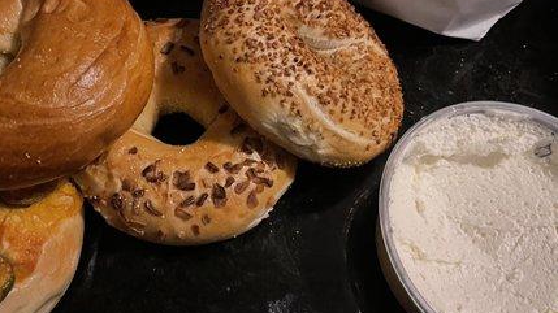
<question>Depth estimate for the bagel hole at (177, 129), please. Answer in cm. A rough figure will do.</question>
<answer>~57 cm</answer>
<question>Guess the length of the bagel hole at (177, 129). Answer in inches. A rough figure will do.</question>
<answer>~1 in</answer>
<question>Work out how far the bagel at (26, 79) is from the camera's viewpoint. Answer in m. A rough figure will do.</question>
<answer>~0.49 m</answer>
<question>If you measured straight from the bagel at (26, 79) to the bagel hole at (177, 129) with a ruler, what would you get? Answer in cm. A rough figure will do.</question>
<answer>~10 cm</answer>
